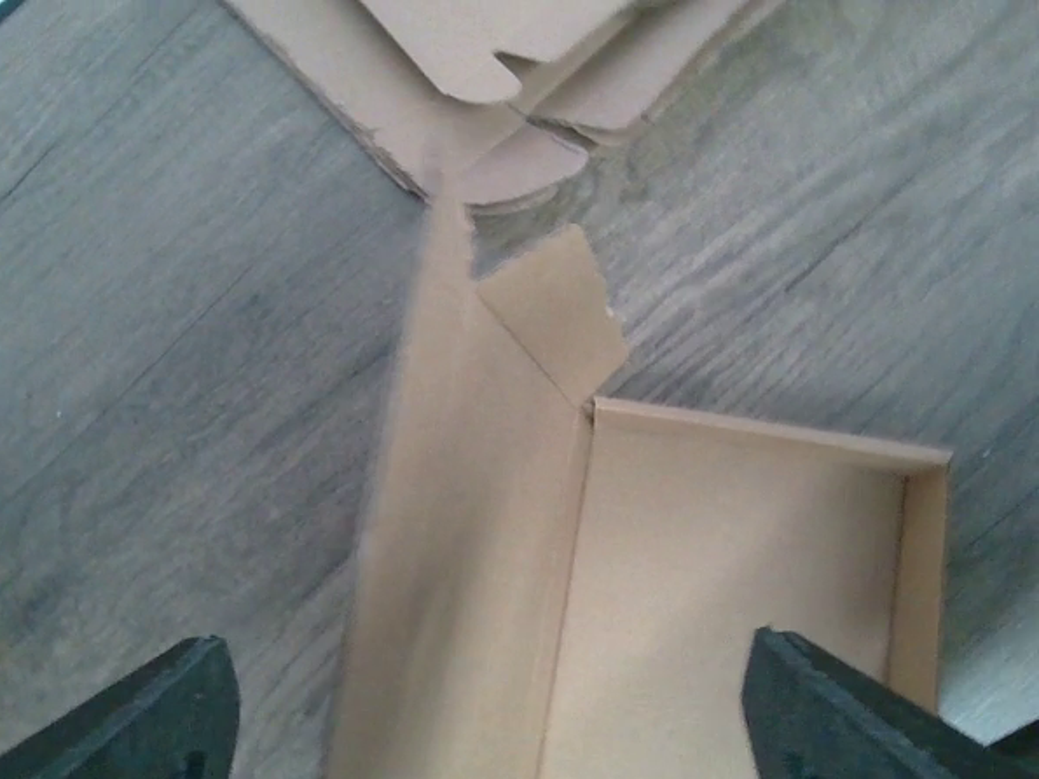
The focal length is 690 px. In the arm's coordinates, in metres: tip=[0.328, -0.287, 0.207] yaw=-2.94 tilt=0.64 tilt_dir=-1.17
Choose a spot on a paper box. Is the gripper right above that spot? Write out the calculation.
Paper box: pixel (575, 554)
Spot straight below the gripper: (563, 597)
Error right in the image: about 0.006 m
Error up in the image: about 0.018 m
Image right, in the arm's axes = (cos(yaw), sin(yaw)) = (cos(-2.94), sin(-2.94)) = (-0.980, -0.200)
Image up, in the arm's axes = (-sin(yaw), cos(yaw)) = (0.200, -0.980)
Move = error right * image right + error up * image up = 0.006 * (-0.980, -0.200) + 0.018 * (0.200, -0.980) = (-0.002, -0.019) m
Goal = tip + move = (0.328, -0.287) + (-0.002, -0.019) = (0.326, -0.306) m
Length of the move = sqrt((-0.002)^2 + (-0.019)^2) = 0.019 m
Lined up (within 0.02 m)? 0.019 < 0.02, so yes
